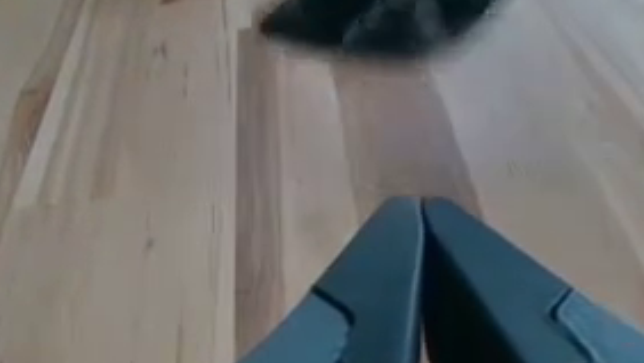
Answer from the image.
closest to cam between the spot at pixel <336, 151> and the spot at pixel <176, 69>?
The spot at pixel <336, 151>
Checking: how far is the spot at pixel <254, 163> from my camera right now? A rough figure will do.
300 mm
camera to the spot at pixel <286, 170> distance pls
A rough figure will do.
294 mm
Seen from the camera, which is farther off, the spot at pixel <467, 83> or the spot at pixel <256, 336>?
The spot at pixel <467, 83>
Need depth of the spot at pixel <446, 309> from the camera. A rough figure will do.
87 mm
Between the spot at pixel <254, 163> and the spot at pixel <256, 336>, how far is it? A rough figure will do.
83 mm
